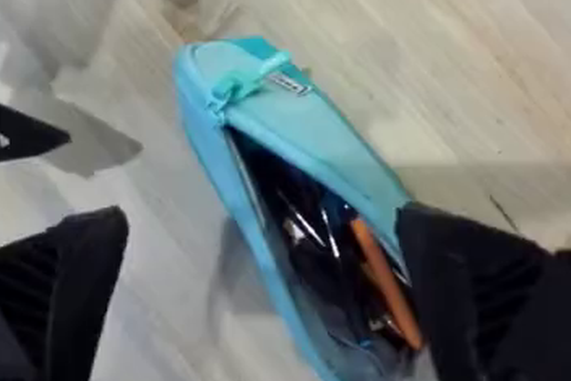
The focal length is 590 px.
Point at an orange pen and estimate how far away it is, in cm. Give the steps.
Pixel: (382, 286)
Opposite edges: (352, 221), (419, 348)
Apparent span = sqrt((419 - 352)^2 + (348 - 221)^2) = 144 px
Real span: about 8.2 cm
Distance from the camera = focal length * real span / apparent span = 590 * 8.2 / 144 = 33.6 cm
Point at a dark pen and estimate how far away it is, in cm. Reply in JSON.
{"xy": [309, 227], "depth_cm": 35.3}
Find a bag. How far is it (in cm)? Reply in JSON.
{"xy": [283, 140], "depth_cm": 29.8}
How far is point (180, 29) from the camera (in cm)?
40.9
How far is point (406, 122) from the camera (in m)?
0.38
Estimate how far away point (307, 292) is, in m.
0.34
